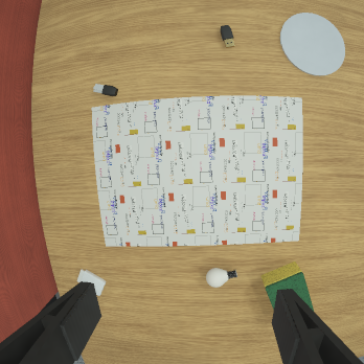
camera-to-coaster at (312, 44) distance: 300 mm
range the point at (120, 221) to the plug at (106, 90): 189 mm
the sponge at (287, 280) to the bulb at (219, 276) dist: 98 mm
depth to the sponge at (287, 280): 321 mm
